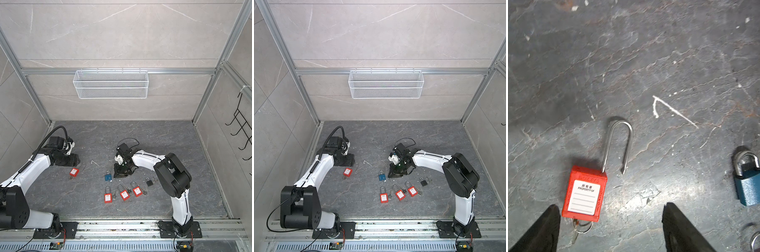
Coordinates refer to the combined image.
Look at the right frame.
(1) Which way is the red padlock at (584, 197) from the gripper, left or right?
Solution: Left, no doubt.
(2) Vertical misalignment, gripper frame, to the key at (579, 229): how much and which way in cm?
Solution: Moving 10.2 cm down aligns it.
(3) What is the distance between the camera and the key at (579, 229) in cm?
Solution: Roughly 18.9 cm from the viewpoint.
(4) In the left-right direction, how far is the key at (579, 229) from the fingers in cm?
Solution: Around 3.6 cm left.
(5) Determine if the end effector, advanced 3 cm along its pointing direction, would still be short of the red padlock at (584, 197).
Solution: Yes
